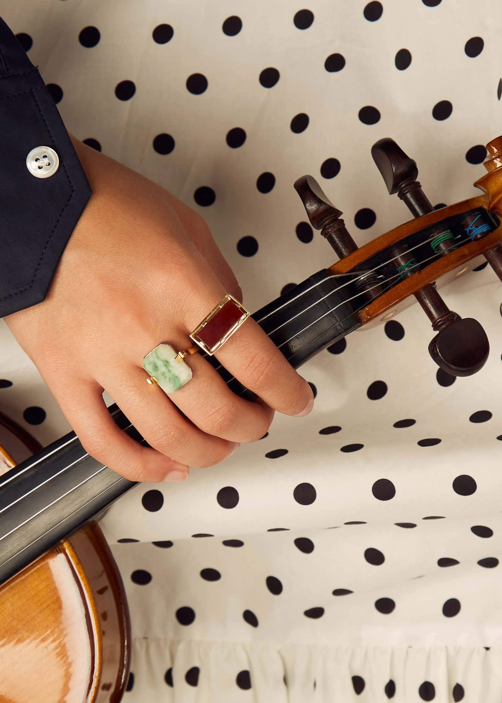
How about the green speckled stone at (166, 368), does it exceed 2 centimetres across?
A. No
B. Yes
A
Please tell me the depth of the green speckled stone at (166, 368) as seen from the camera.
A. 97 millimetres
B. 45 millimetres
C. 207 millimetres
C
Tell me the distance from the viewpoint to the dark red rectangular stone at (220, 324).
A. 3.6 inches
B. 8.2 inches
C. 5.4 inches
B
